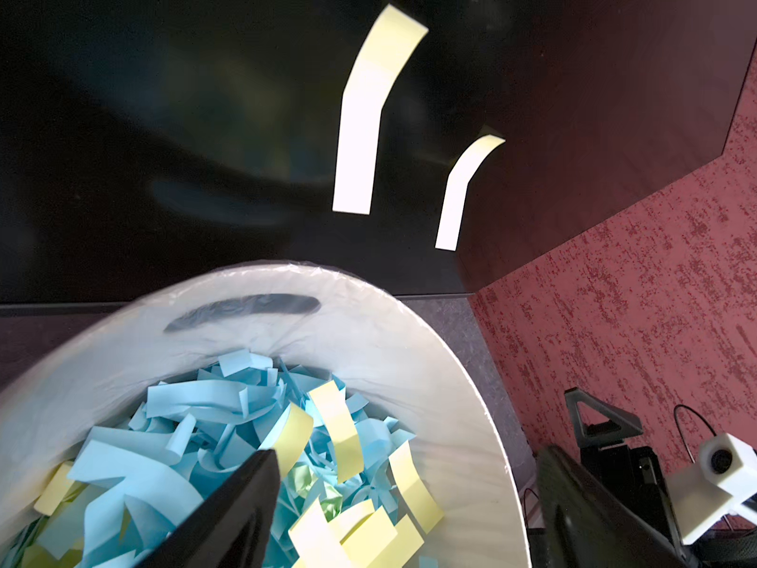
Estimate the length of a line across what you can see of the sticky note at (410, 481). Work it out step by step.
Actual span ≈ 6.2 cm
Opposite edges: (395, 450), (433, 526)
Span in pixels = √((433 − 395)² + (526 − 450)²) = 85 px
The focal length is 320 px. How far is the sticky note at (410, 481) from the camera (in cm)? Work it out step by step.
Distance = focal length × actual span ÷ span in pixels = 320 × 6.2 ÷ 85 = 23.3 cm
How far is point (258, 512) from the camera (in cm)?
8.4
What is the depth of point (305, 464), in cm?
20.7
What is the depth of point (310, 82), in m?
0.119
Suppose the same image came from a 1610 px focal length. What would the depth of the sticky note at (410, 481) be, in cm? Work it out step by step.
Distance = focal length × actual span ÷ span in pixels = 1610 × 6.2 ÷ 85 = 117.4 cm
